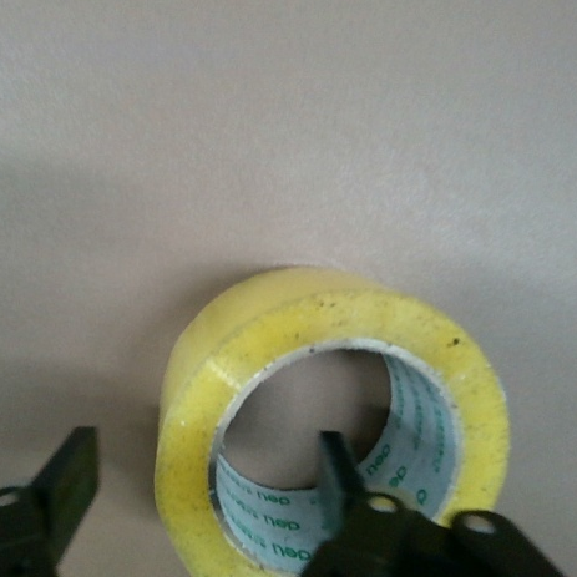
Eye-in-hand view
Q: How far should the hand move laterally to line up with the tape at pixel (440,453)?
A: From here, 7.7 centimeters to the right.
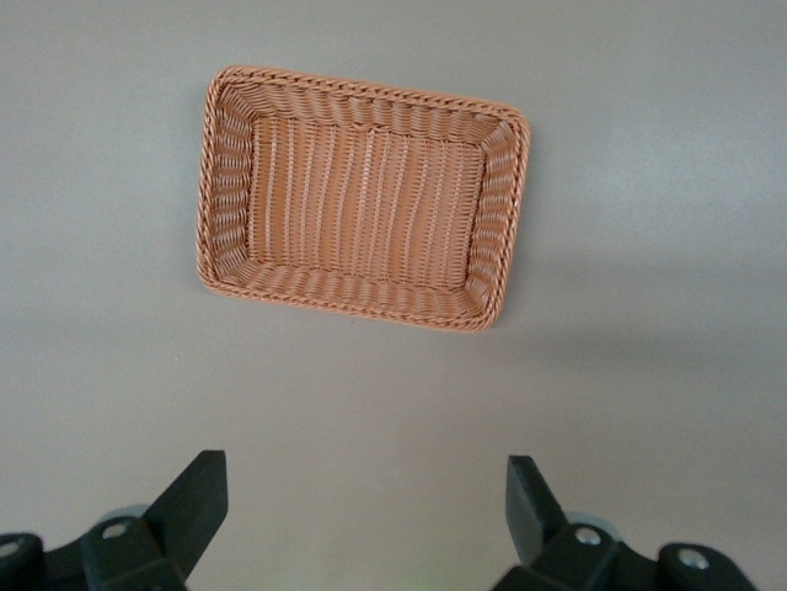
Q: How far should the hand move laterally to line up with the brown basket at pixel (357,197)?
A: From here, 3.8 centimeters to the left.
